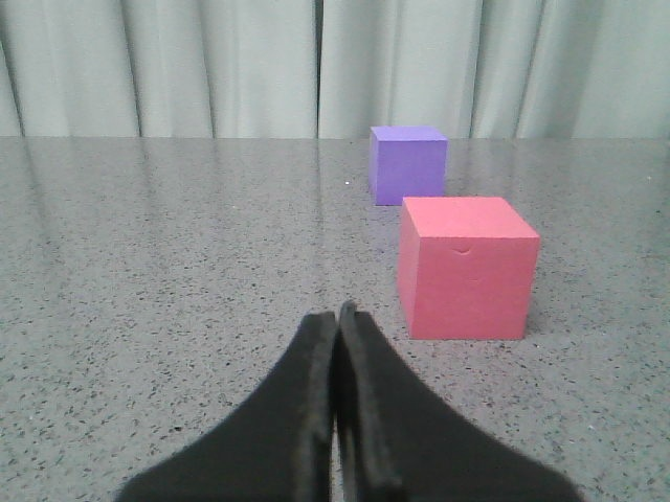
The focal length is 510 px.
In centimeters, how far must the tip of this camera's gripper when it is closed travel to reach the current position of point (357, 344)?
2.5

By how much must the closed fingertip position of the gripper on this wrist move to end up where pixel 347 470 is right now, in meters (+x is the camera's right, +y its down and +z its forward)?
(0.003, 0.017, -0.007)

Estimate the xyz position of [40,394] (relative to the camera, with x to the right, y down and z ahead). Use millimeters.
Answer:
(-132, 74, 233)

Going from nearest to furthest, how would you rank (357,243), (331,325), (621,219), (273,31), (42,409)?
(331,325) < (42,409) < (357,243) < (621,219) < (273,31)

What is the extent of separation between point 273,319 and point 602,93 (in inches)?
24.36

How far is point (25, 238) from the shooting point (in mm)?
386

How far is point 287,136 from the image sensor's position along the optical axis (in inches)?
27.42

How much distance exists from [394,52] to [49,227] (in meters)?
0.455

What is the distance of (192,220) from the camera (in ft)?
1.398

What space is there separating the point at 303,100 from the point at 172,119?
17.2 cm

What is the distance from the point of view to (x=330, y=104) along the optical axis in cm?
67.5

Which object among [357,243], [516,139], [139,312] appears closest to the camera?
[139,312]

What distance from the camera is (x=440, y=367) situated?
0.837 feet

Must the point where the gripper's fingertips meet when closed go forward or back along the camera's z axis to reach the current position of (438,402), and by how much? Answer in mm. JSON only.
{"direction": "back", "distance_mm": 41}

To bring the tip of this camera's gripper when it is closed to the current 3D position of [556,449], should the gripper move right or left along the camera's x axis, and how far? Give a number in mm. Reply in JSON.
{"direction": "right", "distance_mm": 89}

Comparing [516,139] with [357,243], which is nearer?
[357,243]

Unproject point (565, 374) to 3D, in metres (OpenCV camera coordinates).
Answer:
(0.111, 0.070, 0.252)

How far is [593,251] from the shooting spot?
38.4 centimetres

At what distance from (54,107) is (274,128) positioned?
0.913 ft

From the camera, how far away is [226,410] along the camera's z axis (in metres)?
0.225

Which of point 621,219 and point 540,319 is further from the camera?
point 621,219

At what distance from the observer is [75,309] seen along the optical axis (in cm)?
29.8

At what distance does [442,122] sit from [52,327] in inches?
21.56

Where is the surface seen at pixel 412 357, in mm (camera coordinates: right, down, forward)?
(39, 64, 262)

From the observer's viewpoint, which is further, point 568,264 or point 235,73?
point 235,73

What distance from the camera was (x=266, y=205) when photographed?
1.509ft

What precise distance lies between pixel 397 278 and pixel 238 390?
129 mm
